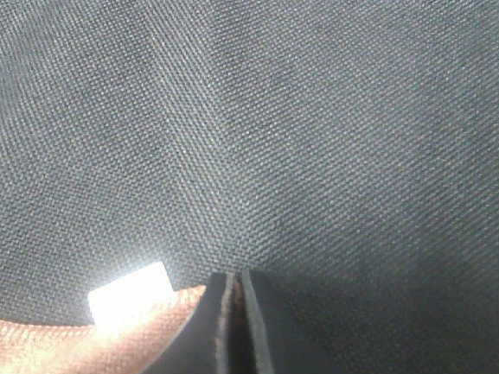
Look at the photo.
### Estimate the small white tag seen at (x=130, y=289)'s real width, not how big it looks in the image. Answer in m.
Roughly 0.010m.

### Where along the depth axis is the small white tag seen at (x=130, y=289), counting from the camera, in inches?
Roughly 5.0in.

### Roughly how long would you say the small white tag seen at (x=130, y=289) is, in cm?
Roughly 2.5cm.

